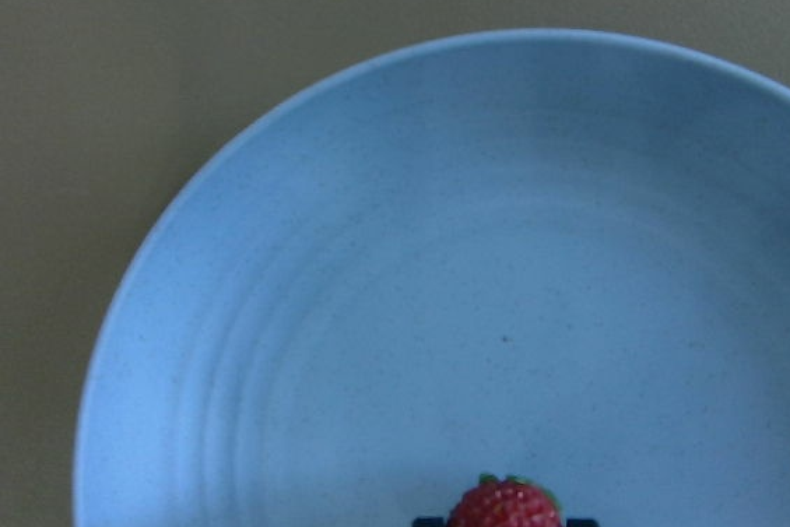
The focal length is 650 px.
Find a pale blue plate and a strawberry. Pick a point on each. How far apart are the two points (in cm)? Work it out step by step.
Pale blue plate: pixel (585, 263), depth ≈ 17.5 cm
Strawberry: pixel (511, 508), depth ≈ 14.0 cm
Gap across the image ≈ 5.5 cm
Depth gap = 17.5 - 14.0 = 3.5 cm
Distance = √(gap across the image² + depth gap²) = √(5.5² + 3.5²) = 6.5 cm
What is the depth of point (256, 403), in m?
0.18
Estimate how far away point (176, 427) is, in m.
0.17
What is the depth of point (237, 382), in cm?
18.0
